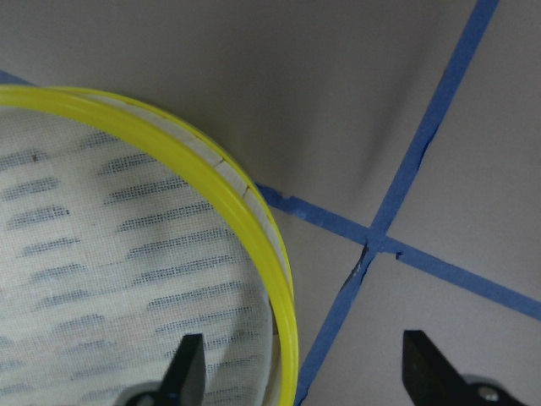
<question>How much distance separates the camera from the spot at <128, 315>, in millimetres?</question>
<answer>197 millimetres.</answer>
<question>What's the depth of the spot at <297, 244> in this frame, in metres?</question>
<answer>0.211 metres.</answer>
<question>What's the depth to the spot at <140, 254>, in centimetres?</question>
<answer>19.0 centimetres.</answer>
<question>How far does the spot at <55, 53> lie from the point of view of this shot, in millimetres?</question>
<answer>193 millimetres.</answer>
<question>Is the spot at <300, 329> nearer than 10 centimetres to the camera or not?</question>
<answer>No.</answer>
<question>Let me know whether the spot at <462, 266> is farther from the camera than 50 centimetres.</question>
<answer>No.</answer>
